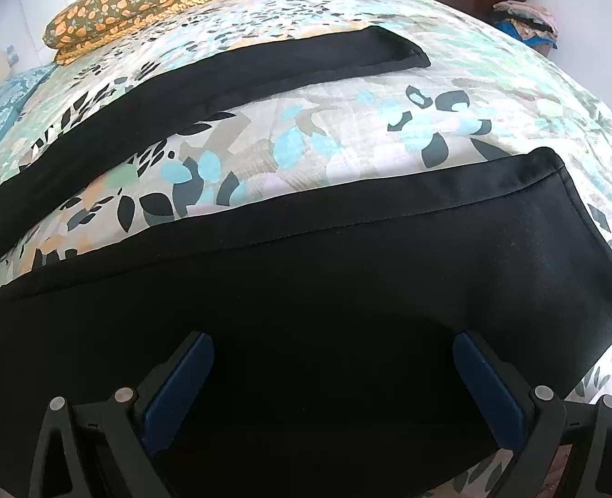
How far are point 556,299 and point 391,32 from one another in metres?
0.344

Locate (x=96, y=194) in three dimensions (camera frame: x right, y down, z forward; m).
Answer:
(-0.174, -0.045, 0.182)

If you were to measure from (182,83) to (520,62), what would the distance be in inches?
18.43

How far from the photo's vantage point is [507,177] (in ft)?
0.437

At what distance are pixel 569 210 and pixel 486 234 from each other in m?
0.074

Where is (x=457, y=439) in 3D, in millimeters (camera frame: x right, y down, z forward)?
(56, 74, 78)

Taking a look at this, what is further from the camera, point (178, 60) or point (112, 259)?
point (178, 60)

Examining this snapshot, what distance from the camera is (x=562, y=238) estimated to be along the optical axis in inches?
4.27

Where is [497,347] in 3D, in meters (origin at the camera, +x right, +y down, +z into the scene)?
(0.079, 0.041, 0.092)

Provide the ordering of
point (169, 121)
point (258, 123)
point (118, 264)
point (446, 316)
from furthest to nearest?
1. point (169, 121)
2. point (258, 123)
3. point (118, 264)
4. point (446, 316)

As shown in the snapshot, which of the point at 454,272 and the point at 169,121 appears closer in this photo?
the point at 454,272

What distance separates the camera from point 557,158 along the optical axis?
4.95 inches

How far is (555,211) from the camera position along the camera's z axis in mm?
116

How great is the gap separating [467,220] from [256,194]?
114 millimetres

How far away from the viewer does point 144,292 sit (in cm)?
12.3

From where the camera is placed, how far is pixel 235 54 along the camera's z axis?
27.2 centimetres

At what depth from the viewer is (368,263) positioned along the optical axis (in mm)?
119

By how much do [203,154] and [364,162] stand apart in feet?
0.362

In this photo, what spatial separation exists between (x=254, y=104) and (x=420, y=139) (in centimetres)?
13.6

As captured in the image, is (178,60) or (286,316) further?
(178,60)

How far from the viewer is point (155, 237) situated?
142 mm

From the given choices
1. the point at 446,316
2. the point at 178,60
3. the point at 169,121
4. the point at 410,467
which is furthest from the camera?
the point at 178,60

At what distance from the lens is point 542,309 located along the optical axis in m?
0.095
